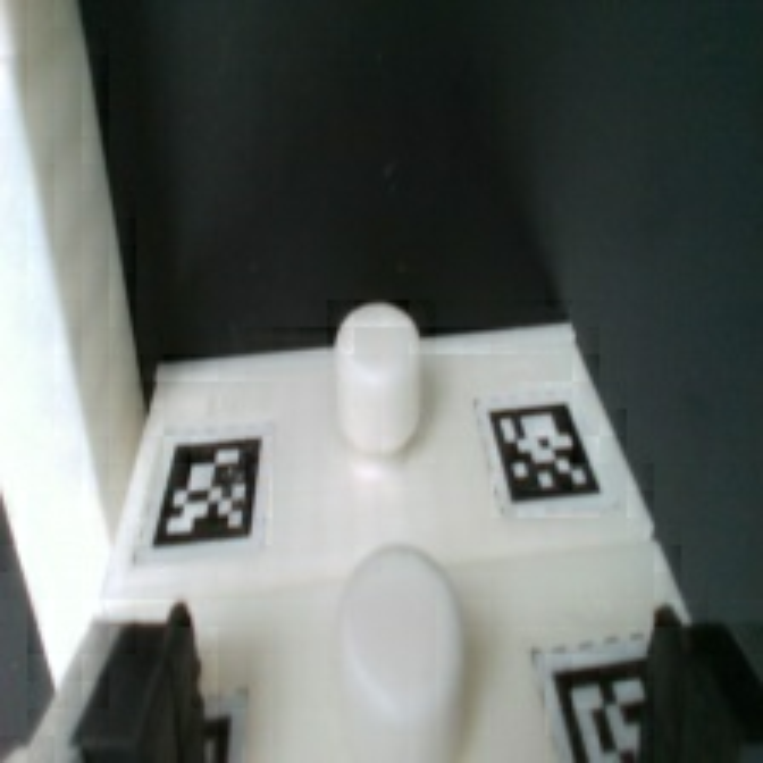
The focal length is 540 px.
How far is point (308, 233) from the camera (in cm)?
13.4
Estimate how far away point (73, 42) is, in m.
0.111
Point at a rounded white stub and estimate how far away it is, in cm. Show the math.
Location: (376, 345)
Endpoints: (338, 379), (417, 379)
Size in the image = 417 - 338 = 79 px
Real size ≈ 1.7 cm
Depth = focal length * real size / size in the image = 540 * 1.7 / 79 = 11.6 cm
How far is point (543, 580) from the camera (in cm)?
10.8
